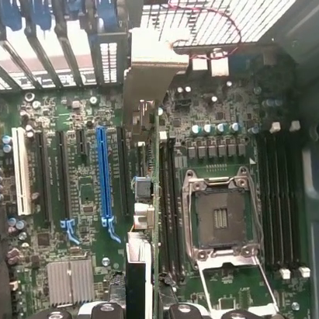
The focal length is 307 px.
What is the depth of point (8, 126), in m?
0.310
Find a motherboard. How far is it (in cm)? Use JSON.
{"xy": [72, 163], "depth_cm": 31.2}
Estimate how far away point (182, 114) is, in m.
0.314
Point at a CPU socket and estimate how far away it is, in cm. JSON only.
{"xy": [219, 217], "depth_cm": 31.5}
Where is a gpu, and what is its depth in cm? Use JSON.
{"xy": [140, 267], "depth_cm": 12.9}
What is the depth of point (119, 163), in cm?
31.0
